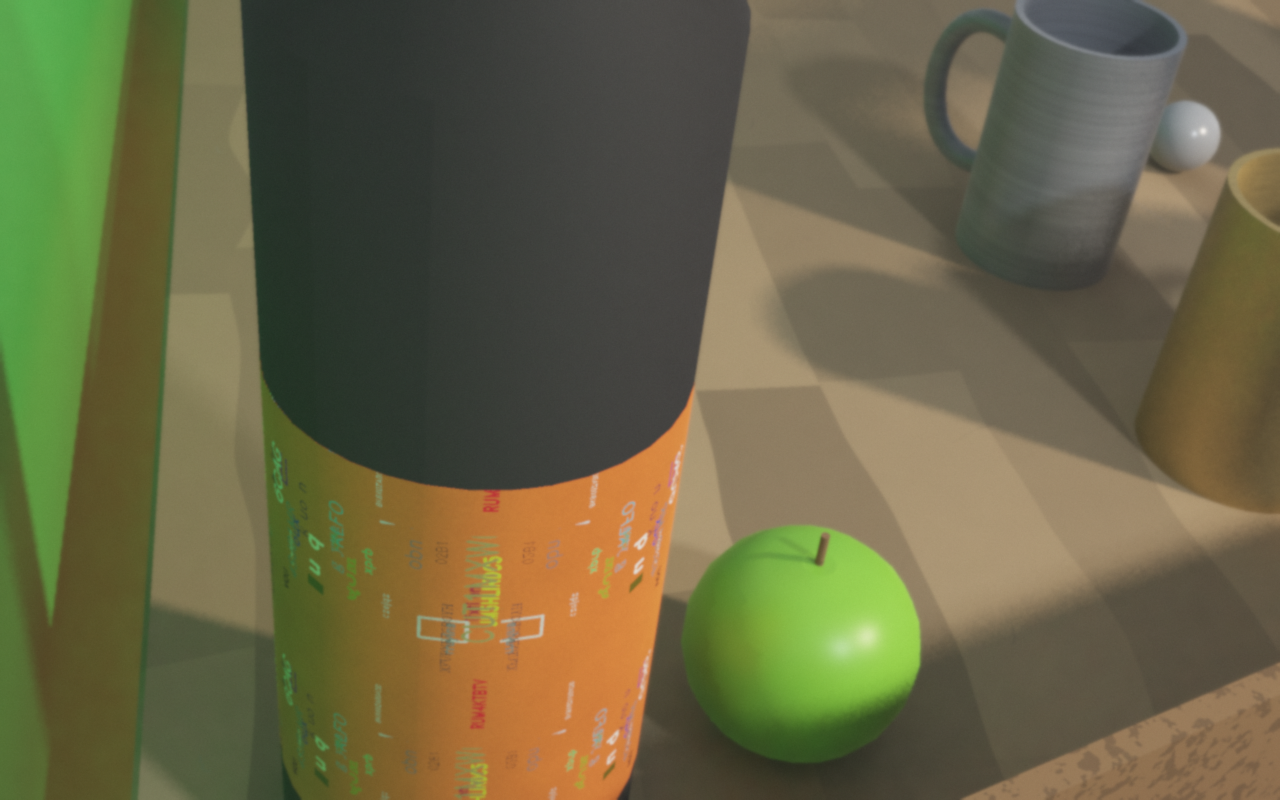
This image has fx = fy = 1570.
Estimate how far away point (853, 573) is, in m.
0.42
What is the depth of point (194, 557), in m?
0.48
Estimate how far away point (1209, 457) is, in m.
0.55
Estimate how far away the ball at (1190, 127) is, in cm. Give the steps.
True span ≈ 3.2 cm
Endpoints: (1176, 170), (1198, 104)
Span in pixels = √((1198 - 1176)² + (170 - 104)²) = 70 px
Depth = focal length · true span / span in pixels = 1570 · 3.2 / 70 = 71.8 cm
